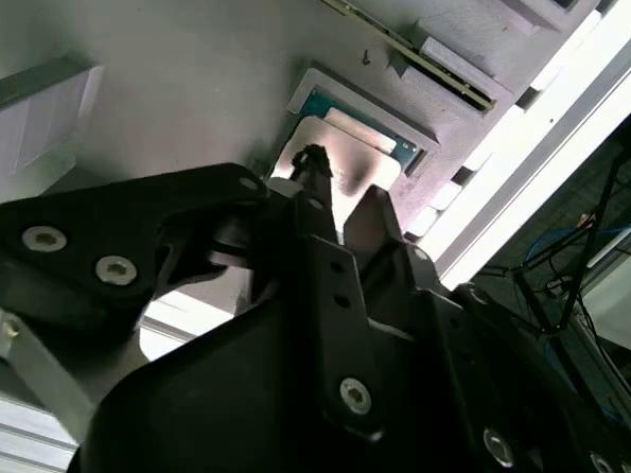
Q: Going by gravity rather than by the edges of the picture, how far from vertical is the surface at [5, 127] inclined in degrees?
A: roughly 4°
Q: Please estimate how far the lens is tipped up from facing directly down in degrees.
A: roughly 37°
